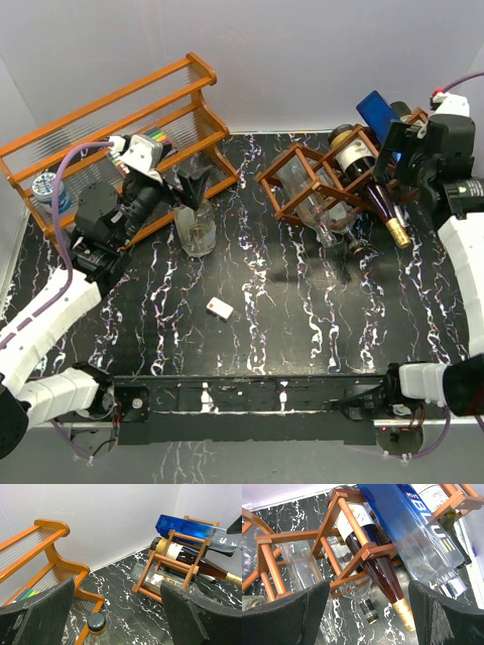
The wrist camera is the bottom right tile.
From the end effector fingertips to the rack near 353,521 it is 4.9 inches.
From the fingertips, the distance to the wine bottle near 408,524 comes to 4.4 inches.
